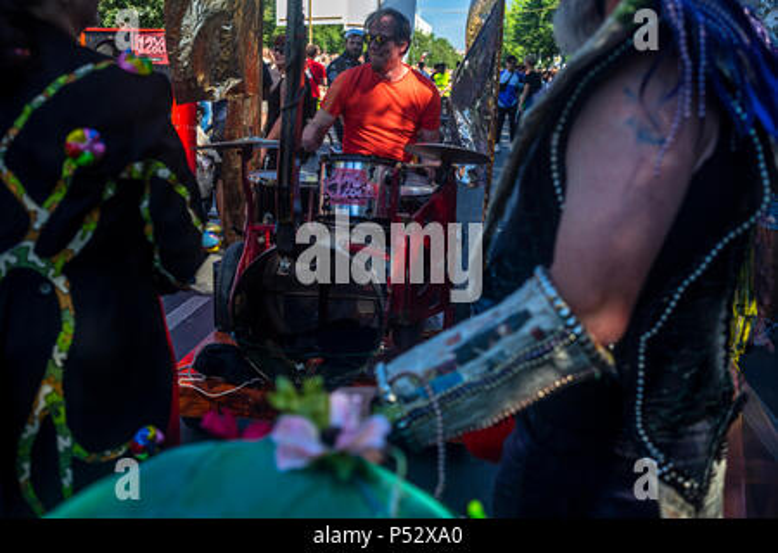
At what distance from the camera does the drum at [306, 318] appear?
Roughly 4.11 metres.
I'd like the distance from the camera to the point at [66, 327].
Roughly 2.14 metres.
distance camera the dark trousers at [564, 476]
Approximately 1.97 metres.
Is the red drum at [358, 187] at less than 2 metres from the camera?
No.
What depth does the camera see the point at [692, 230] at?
It's 1.82 metres away.
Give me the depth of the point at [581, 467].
About 1.97 metres.
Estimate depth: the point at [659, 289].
1.85 metres from the camera.
